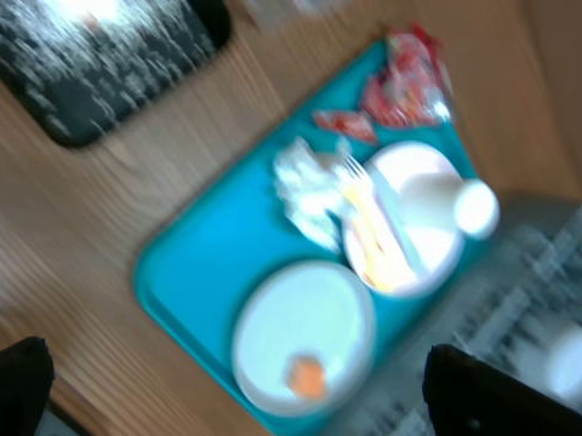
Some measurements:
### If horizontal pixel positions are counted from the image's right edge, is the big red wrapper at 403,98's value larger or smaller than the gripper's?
smaller

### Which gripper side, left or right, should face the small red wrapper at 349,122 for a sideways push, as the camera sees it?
right

